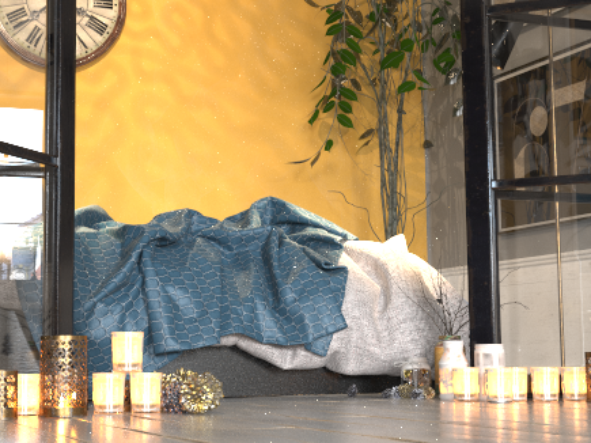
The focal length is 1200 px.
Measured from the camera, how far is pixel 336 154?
259 inches

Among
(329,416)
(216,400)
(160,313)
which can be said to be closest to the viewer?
(329,416)

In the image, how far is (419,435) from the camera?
6.69ft

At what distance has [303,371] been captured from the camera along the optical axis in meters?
4.03

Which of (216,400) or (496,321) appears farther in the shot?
(496,321)

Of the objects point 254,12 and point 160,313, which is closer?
point 160,313

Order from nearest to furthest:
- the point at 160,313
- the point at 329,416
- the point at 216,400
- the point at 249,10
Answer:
the point at 329,416
the point at 216,400
the point at 160,313
the point at 249,10

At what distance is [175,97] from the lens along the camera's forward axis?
6.25 meters

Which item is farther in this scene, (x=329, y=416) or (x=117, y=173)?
(x=117, y=173)

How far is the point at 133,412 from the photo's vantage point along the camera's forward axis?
2.90m

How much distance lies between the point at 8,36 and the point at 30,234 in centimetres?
51

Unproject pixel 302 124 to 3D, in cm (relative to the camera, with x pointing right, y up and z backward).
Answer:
(3, 53, -653)

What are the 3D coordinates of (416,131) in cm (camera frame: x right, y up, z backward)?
(68, 51, -681)

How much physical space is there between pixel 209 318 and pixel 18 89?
1.05m

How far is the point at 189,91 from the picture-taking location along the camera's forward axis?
6283 mm

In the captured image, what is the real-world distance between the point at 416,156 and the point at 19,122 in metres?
3.99

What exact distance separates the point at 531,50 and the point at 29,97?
1.59 meters

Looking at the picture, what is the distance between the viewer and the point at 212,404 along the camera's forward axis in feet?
9.58

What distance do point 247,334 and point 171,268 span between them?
1.07 feet

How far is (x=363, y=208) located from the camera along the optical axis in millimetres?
6622

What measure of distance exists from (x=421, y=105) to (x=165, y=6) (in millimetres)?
1580

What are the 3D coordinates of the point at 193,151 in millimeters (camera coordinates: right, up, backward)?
(-533, 365, -6256)

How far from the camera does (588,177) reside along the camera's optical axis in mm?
3653
